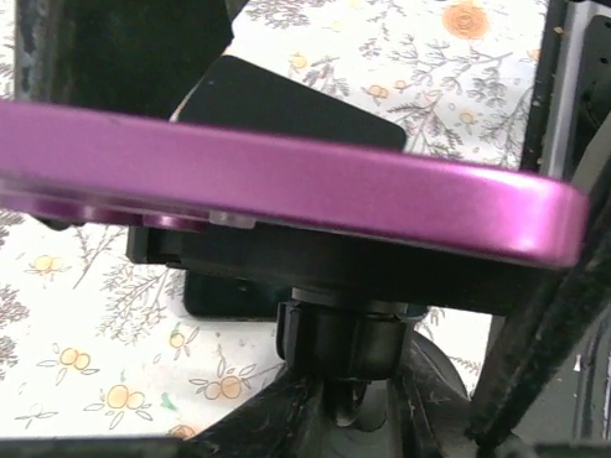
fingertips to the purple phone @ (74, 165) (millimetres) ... 108
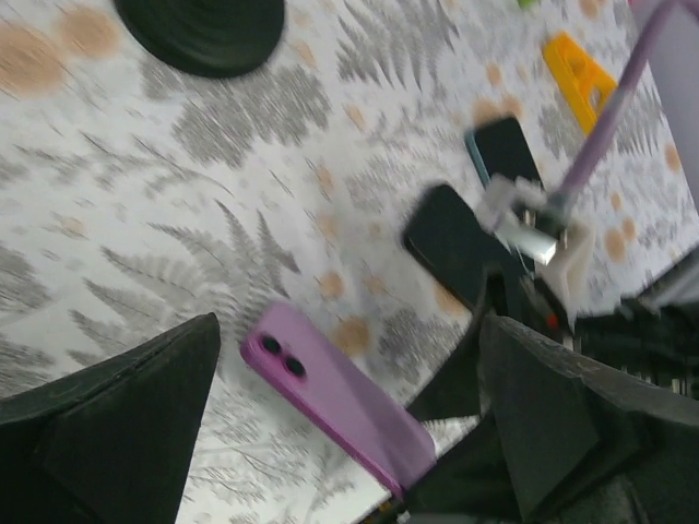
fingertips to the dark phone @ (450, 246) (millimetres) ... 253
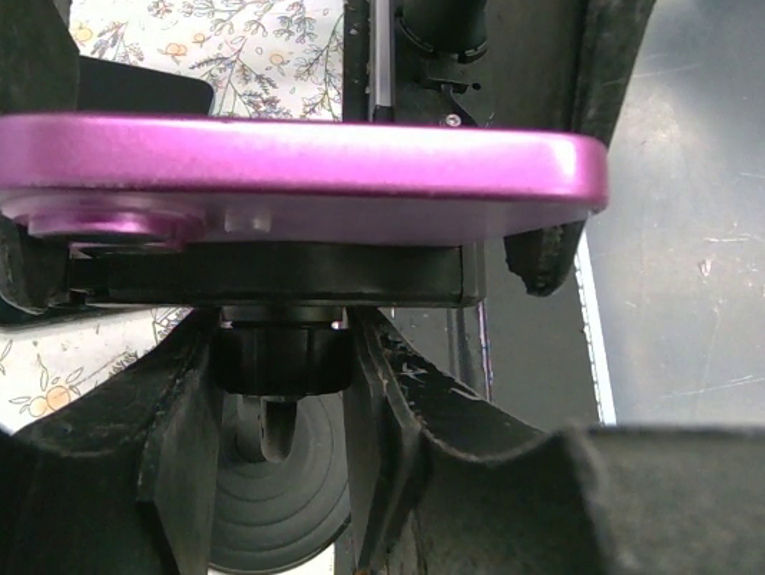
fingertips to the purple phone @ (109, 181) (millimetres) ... 95
